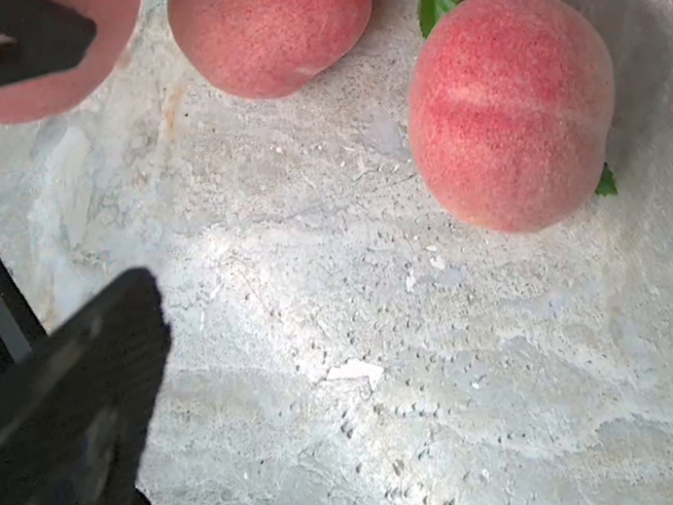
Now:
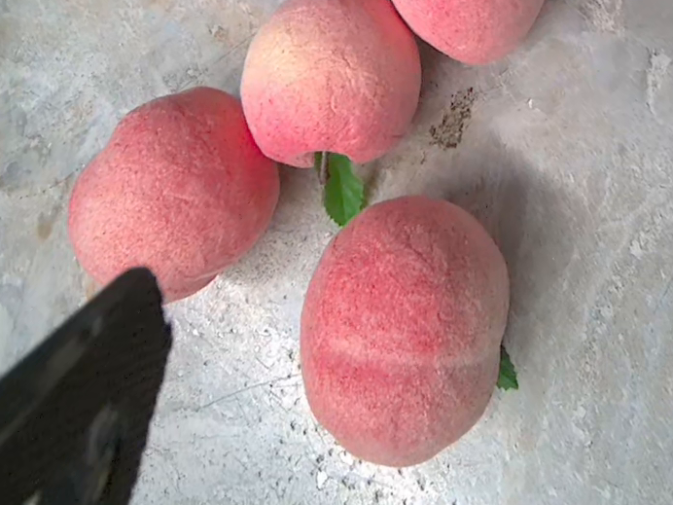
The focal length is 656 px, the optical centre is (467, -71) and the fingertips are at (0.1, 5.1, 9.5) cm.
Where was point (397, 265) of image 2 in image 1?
[518, 21]
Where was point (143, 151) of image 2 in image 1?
out of view
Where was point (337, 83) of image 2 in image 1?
out of view
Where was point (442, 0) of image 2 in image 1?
out of view
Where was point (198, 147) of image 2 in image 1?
out of view
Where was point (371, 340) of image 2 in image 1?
[494, 86]
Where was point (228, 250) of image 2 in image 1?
[329, 41]
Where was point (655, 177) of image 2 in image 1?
out of view
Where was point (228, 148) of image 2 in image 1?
out of view
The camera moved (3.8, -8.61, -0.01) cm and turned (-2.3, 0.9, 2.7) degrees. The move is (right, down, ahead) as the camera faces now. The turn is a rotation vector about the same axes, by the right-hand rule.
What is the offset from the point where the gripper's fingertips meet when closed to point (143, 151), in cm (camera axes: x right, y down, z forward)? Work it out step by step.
Same point in image 1: out of view, so can't triangulate
Depth by eye ≈ 25.5 cm
Right of the camera ≈ -12.7 cm
Down from the camera ≈ 8.1 cm
Offset = (right, down, depth) - fingertips = (-12.7, 8.1, 25.5) - (0.1, 5.1, 9.5) = (-12.8, 3.0, 16.0) cm
Between the fingers? no
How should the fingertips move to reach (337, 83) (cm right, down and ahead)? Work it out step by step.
Same point in image 1: out of view, so can't triangulate
Depth by eye ≈ 25.2 cm
Right of the camera ≈ -5.0 cm
Down from the camera ≈ 5.5 cm
Offset = (right, down, depth) - fingertips = (-5.0, 5.5, 25.2) - (0.1, 5.1, 9.5) = (-5.1, 0.4, 15.7) cm
Between the fingers? no
